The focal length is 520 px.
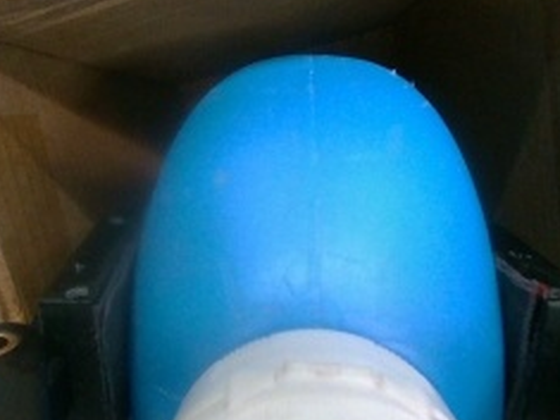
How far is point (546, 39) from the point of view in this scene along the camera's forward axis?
0.303ft

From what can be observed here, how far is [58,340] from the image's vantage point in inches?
2.65

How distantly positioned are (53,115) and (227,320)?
6.2 centimetres

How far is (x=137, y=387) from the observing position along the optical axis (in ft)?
0.25

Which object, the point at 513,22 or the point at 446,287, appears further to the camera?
the point at 513,22

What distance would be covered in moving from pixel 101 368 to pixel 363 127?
5.1 centimetres

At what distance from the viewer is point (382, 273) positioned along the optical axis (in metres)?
0.07

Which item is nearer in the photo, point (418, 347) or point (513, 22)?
point (418, 347)

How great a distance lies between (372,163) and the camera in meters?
0.08

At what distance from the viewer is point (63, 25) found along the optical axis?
84 millimetres

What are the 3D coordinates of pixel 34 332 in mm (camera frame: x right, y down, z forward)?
(-32, 16, 65)

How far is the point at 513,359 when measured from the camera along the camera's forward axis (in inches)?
3.17

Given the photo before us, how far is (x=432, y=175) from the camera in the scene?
0.08 meters

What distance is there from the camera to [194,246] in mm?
74

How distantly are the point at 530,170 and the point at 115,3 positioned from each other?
8.5 cm

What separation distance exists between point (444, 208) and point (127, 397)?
0.182 feet

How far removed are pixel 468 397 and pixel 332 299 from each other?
0.02m

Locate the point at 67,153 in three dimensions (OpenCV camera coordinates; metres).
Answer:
(-0.046, -0.012, 0.108)

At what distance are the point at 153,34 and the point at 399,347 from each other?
0.08m

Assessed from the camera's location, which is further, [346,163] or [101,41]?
[101,41]

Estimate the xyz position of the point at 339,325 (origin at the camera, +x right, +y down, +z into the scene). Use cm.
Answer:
(0.8, 1.5, 6.8)
